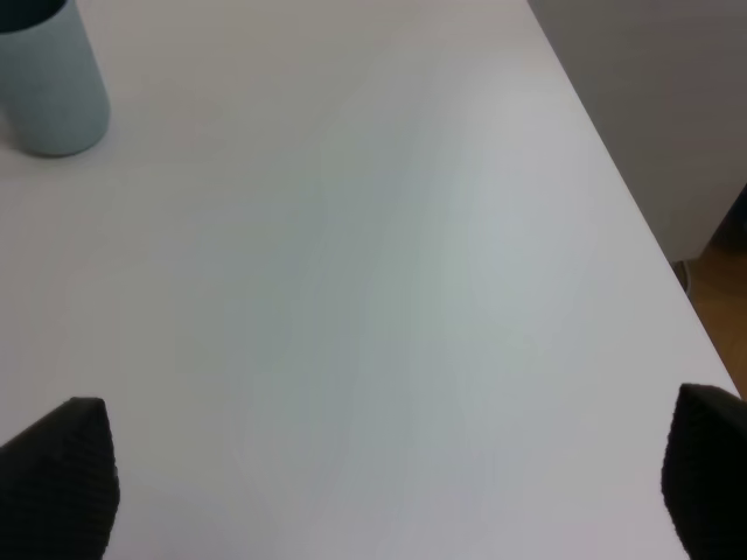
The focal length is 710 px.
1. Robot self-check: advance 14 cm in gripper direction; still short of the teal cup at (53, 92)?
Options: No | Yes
Yes
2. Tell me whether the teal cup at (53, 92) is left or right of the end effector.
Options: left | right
left
